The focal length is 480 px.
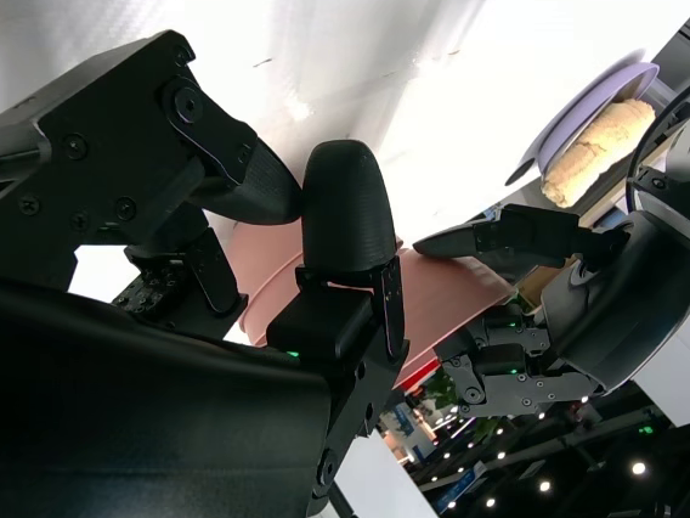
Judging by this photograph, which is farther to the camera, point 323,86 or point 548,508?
point 548,508

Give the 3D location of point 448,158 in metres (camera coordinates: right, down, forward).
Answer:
(0.109, -0.105, 0.504)

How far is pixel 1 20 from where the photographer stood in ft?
0.45

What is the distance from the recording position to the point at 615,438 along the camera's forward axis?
4.16m

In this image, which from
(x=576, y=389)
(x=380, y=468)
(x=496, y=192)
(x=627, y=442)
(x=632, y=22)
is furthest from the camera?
(x=627, y=442)

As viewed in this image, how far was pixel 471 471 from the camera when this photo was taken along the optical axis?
471.4 cm

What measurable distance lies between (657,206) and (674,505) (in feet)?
12.72

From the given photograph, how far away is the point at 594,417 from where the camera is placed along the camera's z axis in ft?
14.82

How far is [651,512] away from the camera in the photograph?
321.6 centimetres

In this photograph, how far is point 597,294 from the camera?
228mm

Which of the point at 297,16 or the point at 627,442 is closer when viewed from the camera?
the point at 297,16

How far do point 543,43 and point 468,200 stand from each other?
290mm

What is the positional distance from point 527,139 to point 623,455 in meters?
4.23

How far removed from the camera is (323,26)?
227 millimetres

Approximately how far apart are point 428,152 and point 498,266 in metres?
0.21

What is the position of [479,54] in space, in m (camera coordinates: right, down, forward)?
(0.100, -0.153, 0.356)

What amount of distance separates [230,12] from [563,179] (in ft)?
1.90

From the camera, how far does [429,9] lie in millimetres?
271

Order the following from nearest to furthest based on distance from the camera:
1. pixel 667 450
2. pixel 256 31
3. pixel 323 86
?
pixel 256 31 < pixel 323 86 < pixel 667 450

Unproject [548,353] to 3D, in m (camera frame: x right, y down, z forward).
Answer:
(0.104, 0.048, 0.244)

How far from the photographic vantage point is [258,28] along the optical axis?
0.662ft

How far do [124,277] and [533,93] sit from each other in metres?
0.44

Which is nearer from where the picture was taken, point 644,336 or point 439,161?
point 644,336
